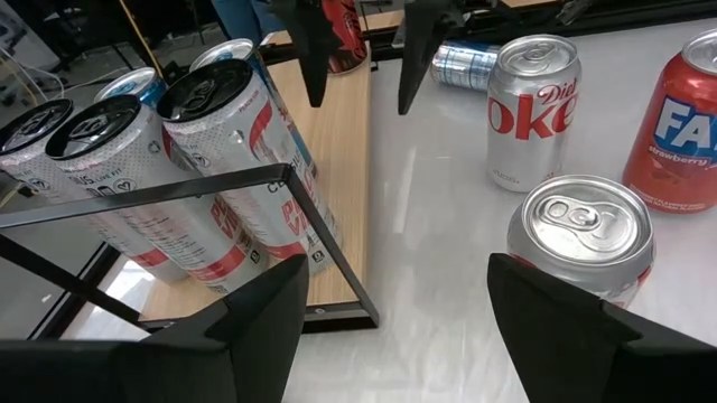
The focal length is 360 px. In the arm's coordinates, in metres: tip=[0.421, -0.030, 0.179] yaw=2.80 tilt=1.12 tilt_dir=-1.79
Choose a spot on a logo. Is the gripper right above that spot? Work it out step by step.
Logo: at (686, 130)
Where the gripper would land: below the image
Error right in the image ≈ 0.181 m
Error up in the image ≈ 0.131 m
Image right, in the arm's axes = (cos(yaw), sin(yaw)) = (cos(2.80), sin(2.80)) = (-0.942, 0.335)
Image up, in the arm's axes = (-sin(yaw), cos(yaw)) = (-0.335, -0.942)
Move = error right · image right + error up · image up = 0.181 · (-0.942, 0.335) + 0.131 · (-0.335, -0.942) = (-0.214, -0.063) m
Goal = tip + move = (0.421, -0.030) + (-0.214, -0.063) = (0.207, -0.093) m
Length of the move = √((-0.214)² + (-0.063)²) = 0.223 m
Lined up (within 0.02 m)? 0.223 ≥ 0.02, so no
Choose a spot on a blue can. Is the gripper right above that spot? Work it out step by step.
Blue can: at (140, 83)
Where the gripper would land: below the image
Error right in the image ≈ -0.189 m
Error up in the image ≈ 0.199 m
Image right, in the arm's axes = (cos(yaw), sin(yaw)) = (cos(2.80), sin(2.80)) = (-0.942, 0.335)
Image up, in the arm's axes = (-sin(yaw), cos(yaw)) = (-0.335, -0.942)
Move = error right · image right + error up · image up = -0.189 · (-0.942, 0.335) + 0.199 · (-0.335, -0.942) = (0.111, -0.251) m
Goal = tip + move = (0.421, -0.030) + (0.111, -0.251) = (0.532, -0.281) m
Length of the move = √(0.111² + (-0.251)²) = 0.274 m
Lined up (within 0.02 m)? 0.274 ≥ 0.02, so no
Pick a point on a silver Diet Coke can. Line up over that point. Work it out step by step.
Silver Diet Coke can: at (108, 147)
Where the gripper would land: below the image
Error right in the image ≈ -0.137 m
Error up in the image ≈ 0.082 m
Image right, in the arm's axes = (cos(yaw), sin(yaw)) = (cos(2.80), sin(2.80)) = (-0.942, 0.335)
Image up, in the arm's axes = (-sin(yaw), cos(yaw)) = (-0.335, -0.942)
Move = error right · image right + error up · image up = -0.137 · (-0.942, 0.335) + 0.082 · (-0.335, -0.942) = (0.102, -0.123) m
Goal = tip + move = (0.421, -0.030) + (0.102, -0.123) = (0.523, -0.153) m
Length of the move = √(0.102² + (-0.123)²) = 0.160 m
Lined up to begin with (within 0.02 m)? 0.160 ≥ 0.02, so no
